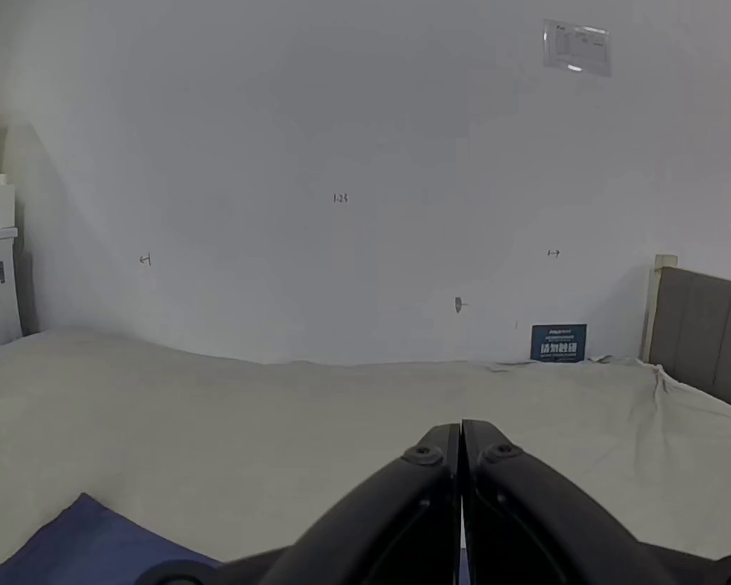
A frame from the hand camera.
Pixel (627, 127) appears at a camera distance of 940 millimetres.
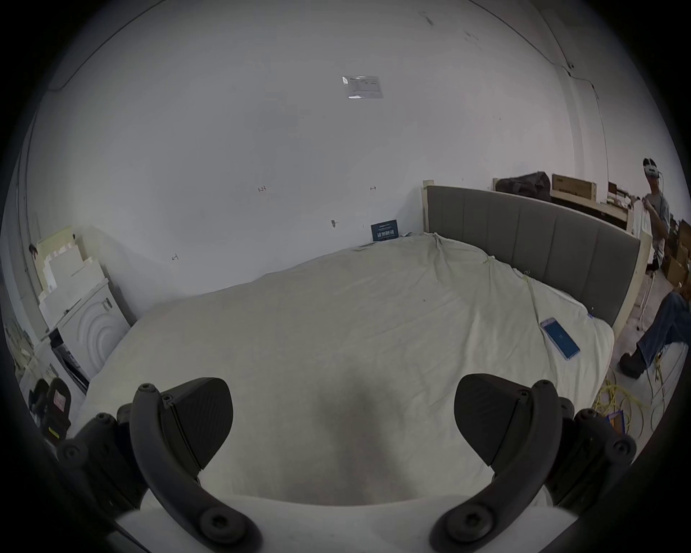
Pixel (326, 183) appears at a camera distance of 1030 millimetres.
